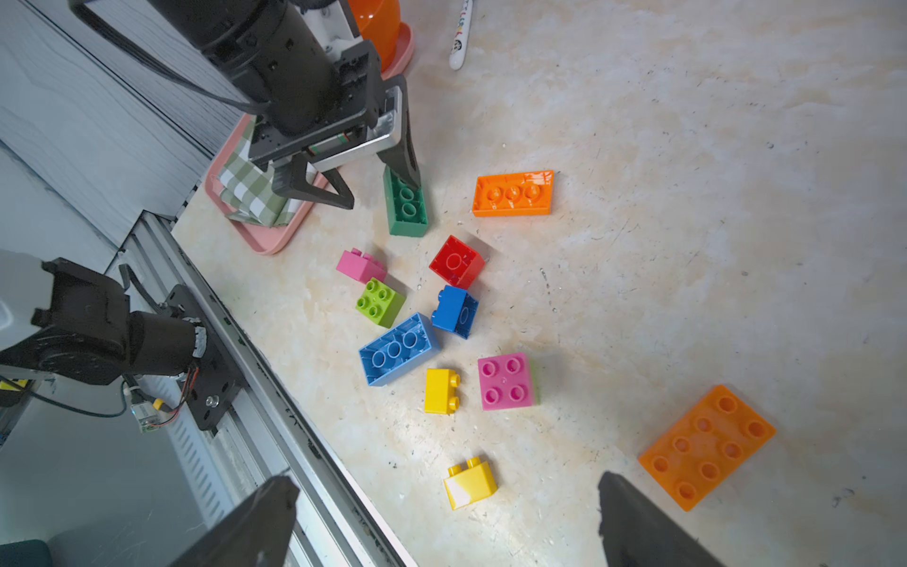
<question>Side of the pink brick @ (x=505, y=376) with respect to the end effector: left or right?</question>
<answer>right</answer>
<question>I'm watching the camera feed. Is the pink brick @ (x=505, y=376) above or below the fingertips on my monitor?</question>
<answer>above</answer>
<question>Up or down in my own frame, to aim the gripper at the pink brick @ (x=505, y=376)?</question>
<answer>down</answer>
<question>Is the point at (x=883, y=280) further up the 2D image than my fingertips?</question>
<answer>yes</answer>
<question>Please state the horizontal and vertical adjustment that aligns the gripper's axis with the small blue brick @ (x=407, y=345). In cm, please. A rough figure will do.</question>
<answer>left: 3 centimetres, down: 6 centimetres</answer>
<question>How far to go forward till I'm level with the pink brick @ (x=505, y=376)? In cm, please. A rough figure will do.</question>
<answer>10 centimetres</answer>
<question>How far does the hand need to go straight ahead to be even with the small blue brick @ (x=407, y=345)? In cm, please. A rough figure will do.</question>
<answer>15 centimetres</answer>
